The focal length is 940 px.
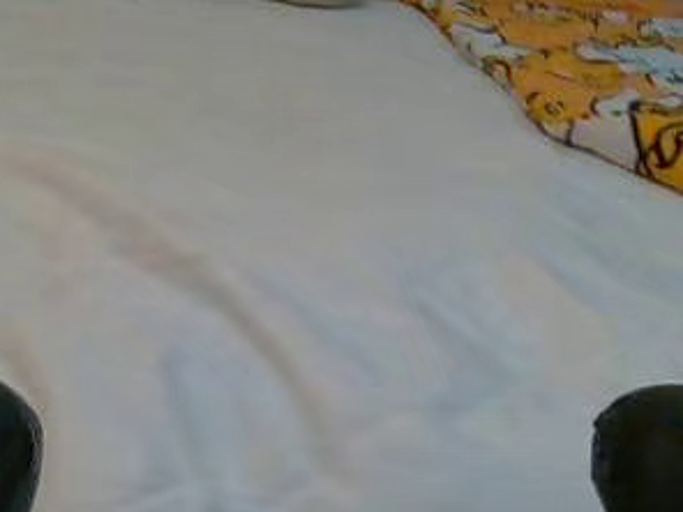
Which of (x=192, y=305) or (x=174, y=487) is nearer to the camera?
(x=174, y=487)

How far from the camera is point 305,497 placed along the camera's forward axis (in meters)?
0.377

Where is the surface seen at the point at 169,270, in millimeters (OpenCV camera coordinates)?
(-95, 9, 512)

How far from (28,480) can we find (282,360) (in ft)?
1.158

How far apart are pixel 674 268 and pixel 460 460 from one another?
29.1 cm

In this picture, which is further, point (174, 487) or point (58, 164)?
point (58, 164)

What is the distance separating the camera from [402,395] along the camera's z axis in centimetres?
44.0

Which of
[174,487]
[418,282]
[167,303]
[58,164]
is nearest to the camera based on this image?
[174,487]

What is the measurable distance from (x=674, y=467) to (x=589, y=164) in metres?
0.750

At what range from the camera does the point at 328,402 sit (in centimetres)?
42.6

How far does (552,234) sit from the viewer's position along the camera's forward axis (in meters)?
0.658

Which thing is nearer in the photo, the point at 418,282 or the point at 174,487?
the point at 174,487

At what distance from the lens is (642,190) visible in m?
0.768

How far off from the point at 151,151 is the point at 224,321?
261 millimetres

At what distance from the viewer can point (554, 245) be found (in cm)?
64.2

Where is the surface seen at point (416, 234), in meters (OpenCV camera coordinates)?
(0.048, -0.012, 0.622)

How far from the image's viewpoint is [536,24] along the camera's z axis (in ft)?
4.438

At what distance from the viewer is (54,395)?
392mm

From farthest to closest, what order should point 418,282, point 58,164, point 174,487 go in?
point 58,164, point 418,282, point 174,487

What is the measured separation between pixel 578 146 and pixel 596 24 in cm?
62.0

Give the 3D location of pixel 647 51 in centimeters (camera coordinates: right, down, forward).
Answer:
(39.2, -25.9, 127.6)

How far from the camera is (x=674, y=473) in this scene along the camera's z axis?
3.59 inches

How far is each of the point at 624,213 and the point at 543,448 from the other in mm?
334
